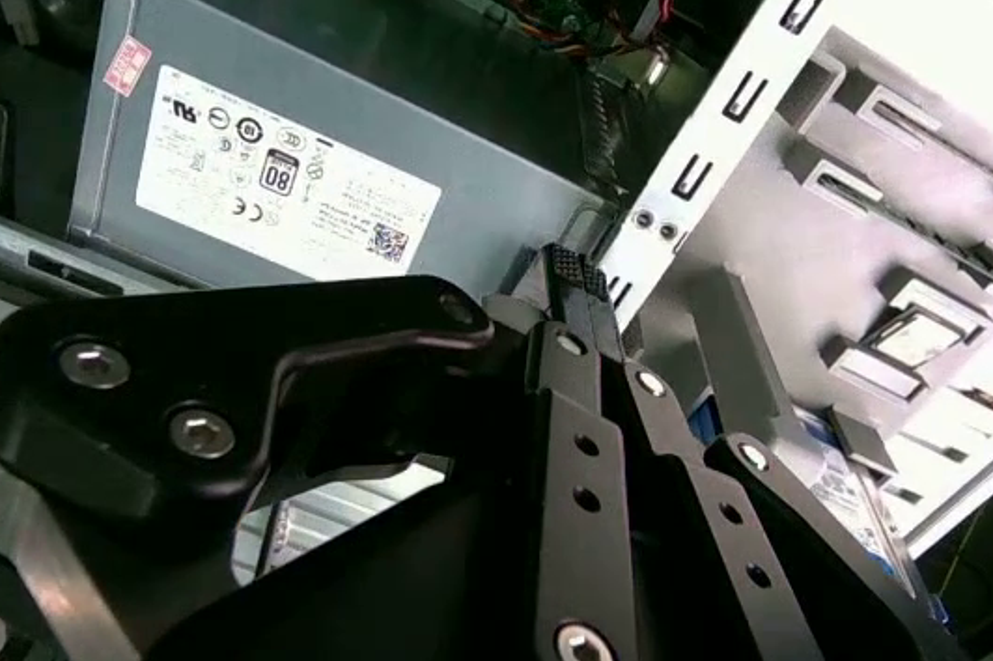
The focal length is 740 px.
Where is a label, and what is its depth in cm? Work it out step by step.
Location: (236, 172)
Edge pixels: (148, 134), (415, 250)
Span in the image = √((415 - 148)² + (250 - 134)²) = 291 px
Physical span ≈ 7.7 cm
Depth = focal length · physical span / span in the image = 740 · 7.7 / 291 = 19.6 cm
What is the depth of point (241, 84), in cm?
18.8
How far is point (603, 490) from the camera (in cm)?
8.8
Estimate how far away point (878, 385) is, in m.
0.405
